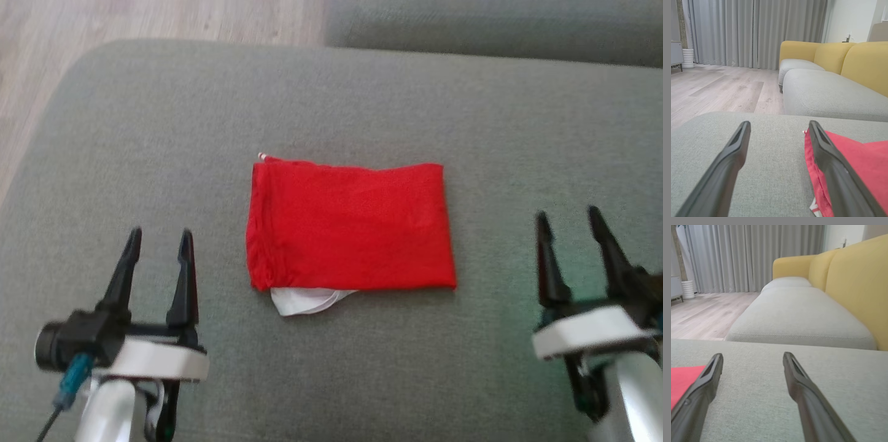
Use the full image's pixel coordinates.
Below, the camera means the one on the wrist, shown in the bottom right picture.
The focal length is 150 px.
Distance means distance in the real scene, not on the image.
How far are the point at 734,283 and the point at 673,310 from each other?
1.737 meters

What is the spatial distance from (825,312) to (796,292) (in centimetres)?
50.5

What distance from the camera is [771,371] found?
26.9 centimetres

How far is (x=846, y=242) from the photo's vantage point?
6.310 ft

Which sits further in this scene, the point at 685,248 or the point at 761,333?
the point at 685,248

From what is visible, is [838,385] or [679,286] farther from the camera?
[679,286]

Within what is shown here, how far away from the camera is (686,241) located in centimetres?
317.9

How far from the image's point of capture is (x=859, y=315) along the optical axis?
746mm

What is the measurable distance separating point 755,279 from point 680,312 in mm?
1954

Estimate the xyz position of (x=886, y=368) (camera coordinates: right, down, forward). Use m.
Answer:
(0.196, 0.067, 0.307)

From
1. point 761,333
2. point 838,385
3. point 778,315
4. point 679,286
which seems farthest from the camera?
point 679,286

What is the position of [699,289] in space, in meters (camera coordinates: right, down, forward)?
(-2.020, -1.151, 3.584)

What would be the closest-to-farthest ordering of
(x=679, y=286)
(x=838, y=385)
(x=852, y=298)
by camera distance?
(x=838, y=385)
(x=852, y=298)
(x=679, y=286)

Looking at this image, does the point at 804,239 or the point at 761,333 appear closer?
the point at 761,333

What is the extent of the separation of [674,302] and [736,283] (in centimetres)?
145.6

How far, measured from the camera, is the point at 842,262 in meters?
1.095

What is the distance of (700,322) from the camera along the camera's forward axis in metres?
1.639

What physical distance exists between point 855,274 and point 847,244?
4.325 feet

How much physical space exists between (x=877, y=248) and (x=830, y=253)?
912 millimetres

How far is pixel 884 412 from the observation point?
0.672ft

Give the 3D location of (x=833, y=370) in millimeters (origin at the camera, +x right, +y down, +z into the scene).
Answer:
(95, 67, 285)

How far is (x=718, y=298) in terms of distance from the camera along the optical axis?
293.2 centimetres

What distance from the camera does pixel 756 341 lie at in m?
0.542
